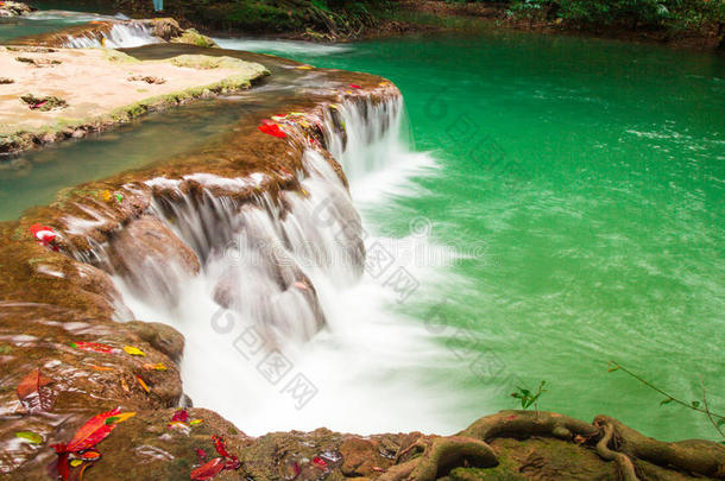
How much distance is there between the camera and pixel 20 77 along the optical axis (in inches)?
254

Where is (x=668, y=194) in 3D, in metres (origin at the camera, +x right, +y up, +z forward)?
(5.03, 0.76, 8.34)

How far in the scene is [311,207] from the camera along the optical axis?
214 inches

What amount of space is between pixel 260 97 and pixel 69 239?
4487 mm

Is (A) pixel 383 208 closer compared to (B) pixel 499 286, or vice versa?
(B) pixel 499 286

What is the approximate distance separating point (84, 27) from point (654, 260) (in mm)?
11907

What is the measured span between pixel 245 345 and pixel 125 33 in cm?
1054

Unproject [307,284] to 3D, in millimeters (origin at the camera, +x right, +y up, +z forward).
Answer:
(-506, -403, 4645)

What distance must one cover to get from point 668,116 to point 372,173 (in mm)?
8297

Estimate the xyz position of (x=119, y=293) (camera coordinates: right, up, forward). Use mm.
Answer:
(-1545, -340, 3223)

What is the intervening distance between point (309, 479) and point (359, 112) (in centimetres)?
669

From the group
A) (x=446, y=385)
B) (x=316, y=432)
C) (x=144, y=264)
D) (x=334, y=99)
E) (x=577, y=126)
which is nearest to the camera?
(x=316, y=432)

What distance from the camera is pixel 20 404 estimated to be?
1.94 m

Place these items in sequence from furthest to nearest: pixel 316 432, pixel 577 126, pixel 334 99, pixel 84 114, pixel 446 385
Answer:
pixel 577 126 > pixel 334 99 > pixel 84 114 > pixel 446 385 > pixel 316 432

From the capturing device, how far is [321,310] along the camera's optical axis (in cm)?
479

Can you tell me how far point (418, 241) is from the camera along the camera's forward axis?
6.81 m

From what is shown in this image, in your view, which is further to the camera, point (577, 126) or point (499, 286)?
point (577, 126)

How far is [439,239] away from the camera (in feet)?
22.6

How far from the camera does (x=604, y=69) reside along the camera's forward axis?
17531 millimetres

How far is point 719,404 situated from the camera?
4.21 m

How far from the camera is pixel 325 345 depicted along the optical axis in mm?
4629

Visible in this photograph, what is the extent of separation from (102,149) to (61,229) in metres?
2.04

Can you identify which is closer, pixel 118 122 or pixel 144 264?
pixel 144 264
